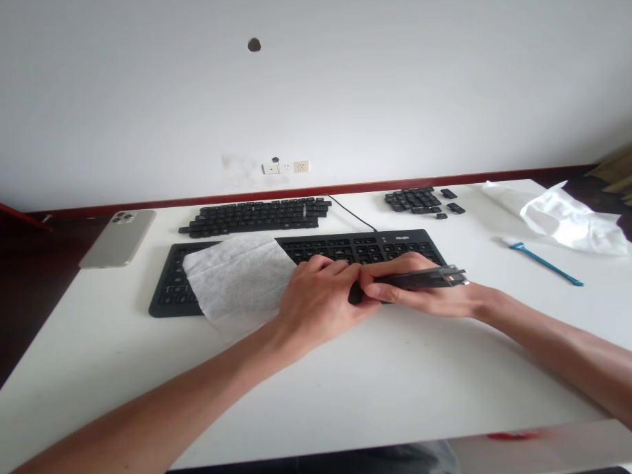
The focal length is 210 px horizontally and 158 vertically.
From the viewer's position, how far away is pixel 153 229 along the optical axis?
1.229ft

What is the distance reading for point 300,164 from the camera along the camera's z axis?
46.77 inches

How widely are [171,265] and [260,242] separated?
144 mm

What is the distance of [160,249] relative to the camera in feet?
1.14

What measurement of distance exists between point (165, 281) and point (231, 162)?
42.00 inches

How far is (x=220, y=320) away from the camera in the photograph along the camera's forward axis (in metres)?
0.27

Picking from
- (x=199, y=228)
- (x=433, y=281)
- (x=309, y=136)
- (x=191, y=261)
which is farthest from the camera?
(x=309, y=136)

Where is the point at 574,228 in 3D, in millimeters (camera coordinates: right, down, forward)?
(426, -19, 391)

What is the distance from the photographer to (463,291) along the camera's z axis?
0.23 meters

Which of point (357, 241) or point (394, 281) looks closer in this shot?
point (394, 281)

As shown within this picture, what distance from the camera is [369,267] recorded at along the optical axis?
0.851 feet

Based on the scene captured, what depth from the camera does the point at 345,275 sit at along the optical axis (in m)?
0.25

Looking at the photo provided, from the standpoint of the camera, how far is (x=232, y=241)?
344 millimetres

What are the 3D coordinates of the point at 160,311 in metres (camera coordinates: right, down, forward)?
(-0.209, 0.132, 0.270)

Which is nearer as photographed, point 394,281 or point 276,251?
point 394,281

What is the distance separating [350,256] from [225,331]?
0.717 feet

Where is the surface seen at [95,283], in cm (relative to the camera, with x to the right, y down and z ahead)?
(-33.9, 9.5, 29.9)

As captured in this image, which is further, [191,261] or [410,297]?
[191,261]

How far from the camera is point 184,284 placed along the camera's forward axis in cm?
29.9

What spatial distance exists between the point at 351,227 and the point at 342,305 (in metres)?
0.20

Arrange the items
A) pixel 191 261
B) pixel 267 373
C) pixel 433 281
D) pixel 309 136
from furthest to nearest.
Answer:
pixel 309 136 → pixel 191 261 → pixel 267 373 → pixel 433 281

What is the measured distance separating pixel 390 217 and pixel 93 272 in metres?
0.52

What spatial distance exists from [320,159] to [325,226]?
96.5cm
